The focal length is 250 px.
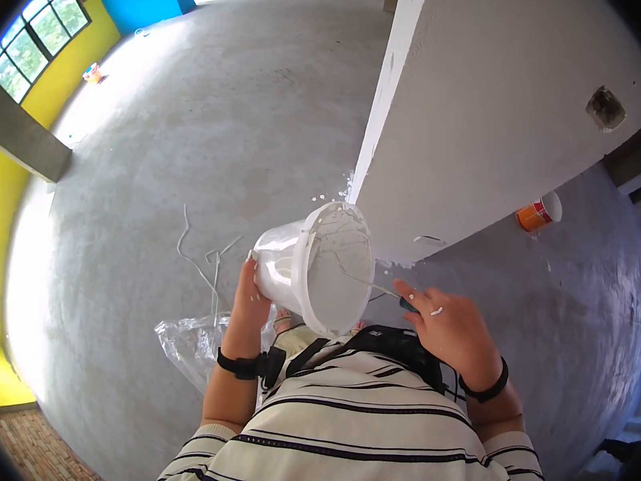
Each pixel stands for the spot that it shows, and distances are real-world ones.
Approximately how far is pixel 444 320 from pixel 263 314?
26.5 centimetres

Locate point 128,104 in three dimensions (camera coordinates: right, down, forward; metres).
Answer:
(-2.003, -1.436, 1.690)

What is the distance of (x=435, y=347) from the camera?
257 millimetres

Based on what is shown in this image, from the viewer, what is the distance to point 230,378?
320 millimetres

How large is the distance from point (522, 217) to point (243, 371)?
2.04 metres

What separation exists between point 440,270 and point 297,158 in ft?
4.00

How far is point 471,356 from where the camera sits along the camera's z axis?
227mm

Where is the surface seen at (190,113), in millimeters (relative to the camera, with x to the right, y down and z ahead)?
(-1098, -1081, 1680)

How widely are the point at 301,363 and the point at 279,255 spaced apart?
0.689ft

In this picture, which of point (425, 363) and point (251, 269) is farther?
point (425, 363)

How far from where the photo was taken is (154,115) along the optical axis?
1661mm

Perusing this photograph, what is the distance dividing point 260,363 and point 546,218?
1.99 metres

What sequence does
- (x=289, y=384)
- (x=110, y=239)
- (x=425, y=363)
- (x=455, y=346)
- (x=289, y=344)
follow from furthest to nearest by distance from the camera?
(x=110, y=239), (x=289, y=344), (x=425, y=363), (x=289, y=384), (x=455, y=346)

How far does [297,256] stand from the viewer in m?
0.26

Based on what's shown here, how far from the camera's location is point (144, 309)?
132.5cm

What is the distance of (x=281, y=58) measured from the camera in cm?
188.3

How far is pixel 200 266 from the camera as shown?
138.1 cm

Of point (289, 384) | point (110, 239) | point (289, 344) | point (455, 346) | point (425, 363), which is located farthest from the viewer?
point (110, 239)

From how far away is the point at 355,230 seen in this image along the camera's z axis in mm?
379

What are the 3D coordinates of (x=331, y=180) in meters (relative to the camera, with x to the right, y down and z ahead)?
(0.074, -0.409, 1.644)

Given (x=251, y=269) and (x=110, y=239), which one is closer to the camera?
(x=251, y=269)

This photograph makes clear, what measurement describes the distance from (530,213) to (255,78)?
2529 mm

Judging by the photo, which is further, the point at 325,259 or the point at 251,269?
the point at 325,259
